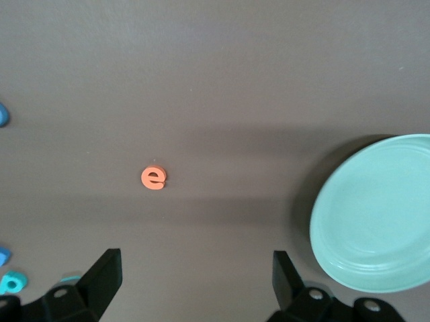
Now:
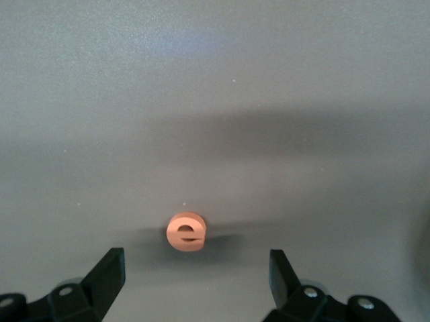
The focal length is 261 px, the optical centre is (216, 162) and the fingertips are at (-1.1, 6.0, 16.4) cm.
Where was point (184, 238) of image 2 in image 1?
[151, 180]
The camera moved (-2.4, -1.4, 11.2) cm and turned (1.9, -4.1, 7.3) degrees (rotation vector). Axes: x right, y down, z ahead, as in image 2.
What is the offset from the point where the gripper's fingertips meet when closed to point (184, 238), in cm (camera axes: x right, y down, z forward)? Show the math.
Same point in image 1: (151, 180)
Lens distortion: small
Corrected for the turn = (151, 180) rotated by (-1.9, 4.1, -7.3) degrees = (174, 195)
Disparity in y = 195 - 238 = -43 px
Pixels from centre = 195 - 162 = 33 px
Depth = (focal length * move down - pixels from centre * move ahead) / disparity = (261 * (-1.4) - 33 * 11.2) / (-43) = (-365.4 - 369.6) / (-43) = -735 / (-43) = 17.1 cm
Right of the camera = (x - centre x) * depth / focal length = (184 - 216) * 17.1 / 261 = -2.1 cm
Down from the camera = (y - centre y) * depth / focal length = (238 - 162) * 17.1 / 261 = 5.0 cm
Offset = (right, down, depth) - fingertips = (-2.1, 5.0, 17.1) - (-1.1, 6.0, 16.4) = (-1.0, -1.0, 0.7) cm
Is that point where the fingertips would close? maybe
